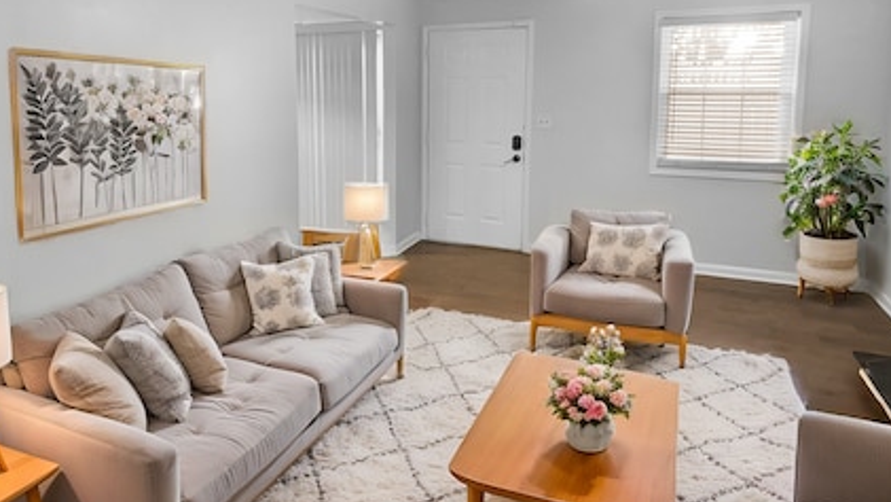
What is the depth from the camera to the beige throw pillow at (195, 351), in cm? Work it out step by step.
Opposite edges: (175, 317), (218, 393)
Physical span across the line of sight ~ 35.7 cm
Span in the image = sqrt((218 - 175)**2 + (393 - 317)**2) = 87 px
Focal length ~ 680 px
Depth = focal length * physical span / span in the image = 680 * 35.7 / 87 = 279.0 cm
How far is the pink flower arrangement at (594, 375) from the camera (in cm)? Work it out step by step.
Opposite edges: (593, 326), (593, 426)
Physical span across the line of sight ~ 34.8 cm
Span in the image = 426 - 326 = 100 px
Depth = focal length * physical span / span in the image = 680 * 34.8 / 100 = 236.6 cm
